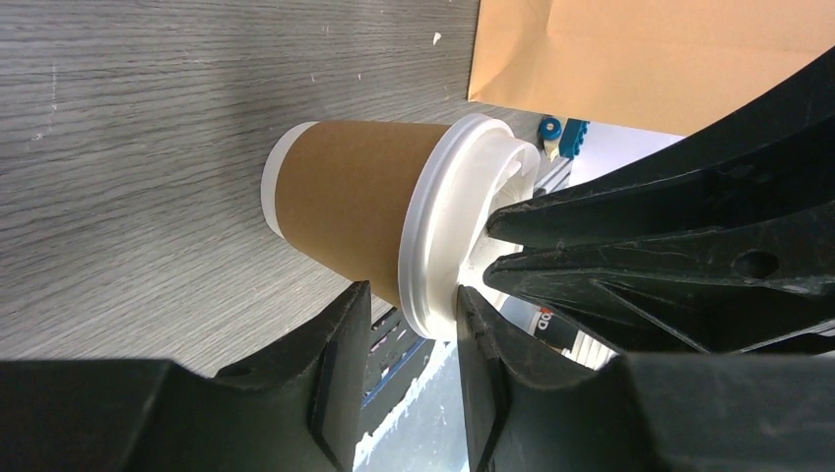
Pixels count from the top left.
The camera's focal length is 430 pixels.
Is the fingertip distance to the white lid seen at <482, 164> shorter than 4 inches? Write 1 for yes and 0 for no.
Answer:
1
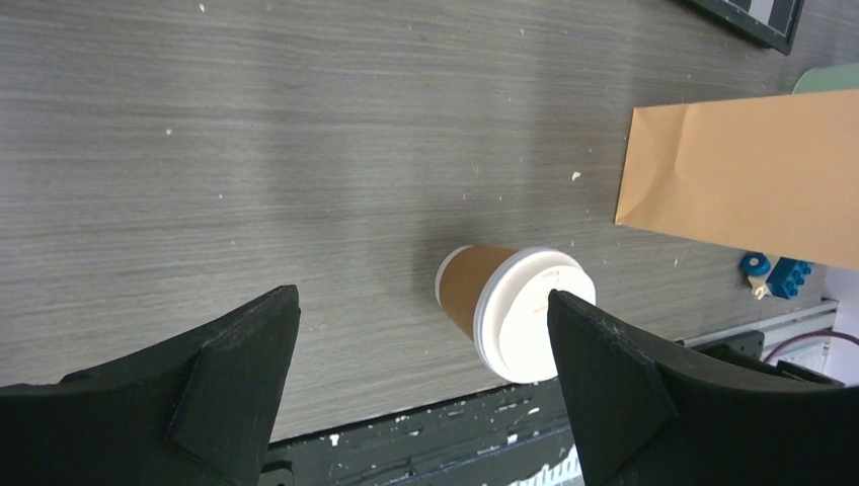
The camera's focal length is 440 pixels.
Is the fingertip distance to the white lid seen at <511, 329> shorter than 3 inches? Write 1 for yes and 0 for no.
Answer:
0
